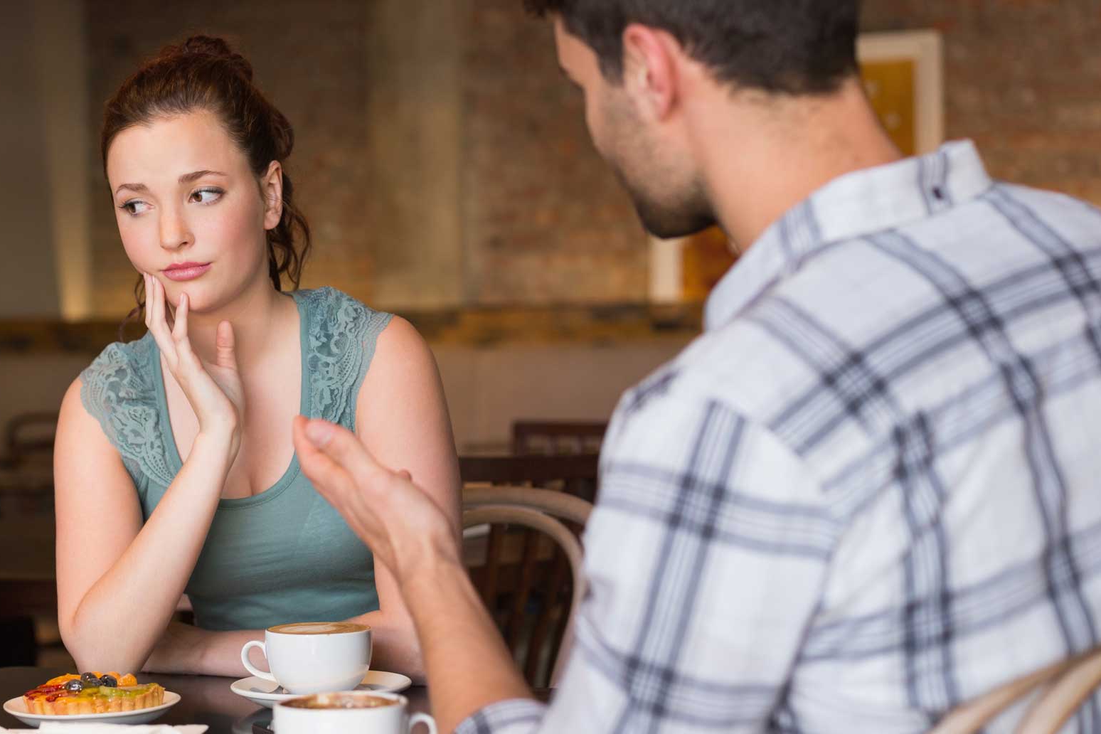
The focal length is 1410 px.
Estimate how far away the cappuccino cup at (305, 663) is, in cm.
114.6
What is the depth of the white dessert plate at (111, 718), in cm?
110.8
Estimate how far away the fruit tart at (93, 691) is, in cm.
113.8
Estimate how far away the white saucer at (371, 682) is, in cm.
120.5
